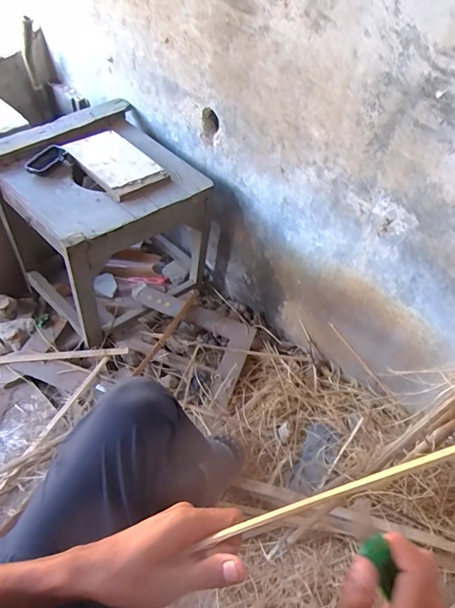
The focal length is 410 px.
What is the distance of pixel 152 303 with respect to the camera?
125.9 cm

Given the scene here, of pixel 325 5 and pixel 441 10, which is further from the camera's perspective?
pixel 325 5

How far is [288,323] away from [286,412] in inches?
11.17

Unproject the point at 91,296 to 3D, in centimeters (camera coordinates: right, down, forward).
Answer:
(-35.3, -1.8, 107.2)

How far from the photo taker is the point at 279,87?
2.848 feet

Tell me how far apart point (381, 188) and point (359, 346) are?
1.408ft

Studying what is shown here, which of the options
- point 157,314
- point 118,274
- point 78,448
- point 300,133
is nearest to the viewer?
point 78,448

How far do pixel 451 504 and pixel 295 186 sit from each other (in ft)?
2.666

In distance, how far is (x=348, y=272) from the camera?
984mm

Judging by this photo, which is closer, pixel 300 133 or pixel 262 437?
pixel 300 133

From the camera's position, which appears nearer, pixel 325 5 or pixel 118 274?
pixel 325 5

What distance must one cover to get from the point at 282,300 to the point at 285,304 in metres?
0.015

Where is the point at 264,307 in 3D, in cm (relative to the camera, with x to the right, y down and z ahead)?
(11.9, 1.4, 129.7)

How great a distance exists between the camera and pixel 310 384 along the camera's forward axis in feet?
3.843

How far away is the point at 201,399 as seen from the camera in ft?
3.643

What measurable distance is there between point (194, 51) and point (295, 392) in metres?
0.886

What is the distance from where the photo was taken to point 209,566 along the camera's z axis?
301 mm

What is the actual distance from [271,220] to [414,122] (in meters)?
0.420

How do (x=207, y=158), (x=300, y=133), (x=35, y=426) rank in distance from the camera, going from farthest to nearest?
1. (x=207, y=158)
2. (x=35, y=426)
3. (x=300, y=133)

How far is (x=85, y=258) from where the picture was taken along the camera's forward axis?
932 millimetres

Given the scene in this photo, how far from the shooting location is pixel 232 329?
4.057 ft

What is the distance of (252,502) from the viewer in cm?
92.4

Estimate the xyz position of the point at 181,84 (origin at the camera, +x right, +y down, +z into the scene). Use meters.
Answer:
(-0.115, -0.546, 1.072)
